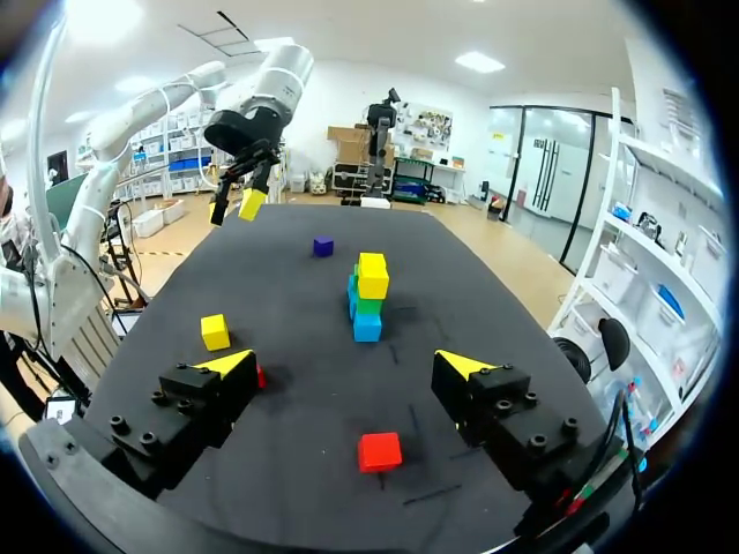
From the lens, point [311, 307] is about 0.35 m away.
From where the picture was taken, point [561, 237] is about 2.61 m away.
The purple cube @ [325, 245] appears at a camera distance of 0.48 m.
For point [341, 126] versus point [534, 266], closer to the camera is point [534, 266].
